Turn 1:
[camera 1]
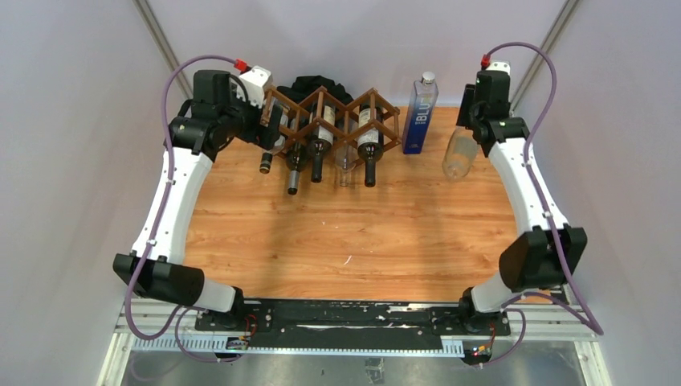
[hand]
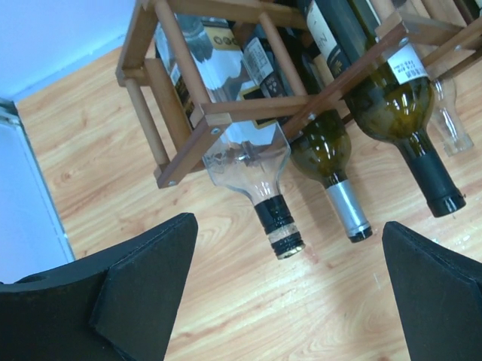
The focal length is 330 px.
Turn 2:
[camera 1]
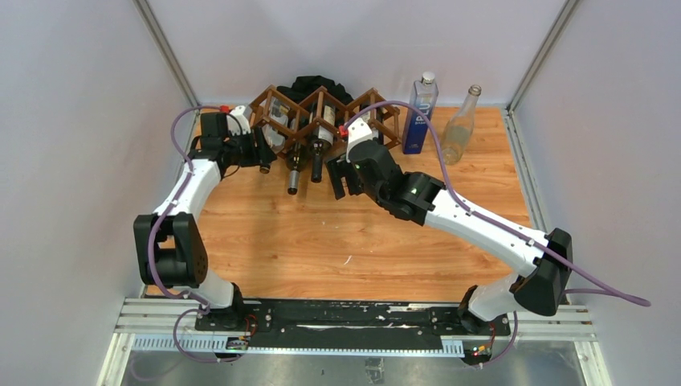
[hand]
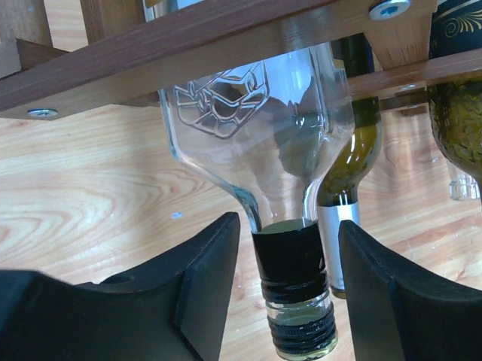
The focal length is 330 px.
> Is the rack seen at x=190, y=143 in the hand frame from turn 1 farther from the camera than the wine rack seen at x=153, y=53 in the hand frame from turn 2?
Yes
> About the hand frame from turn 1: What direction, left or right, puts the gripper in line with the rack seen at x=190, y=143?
left
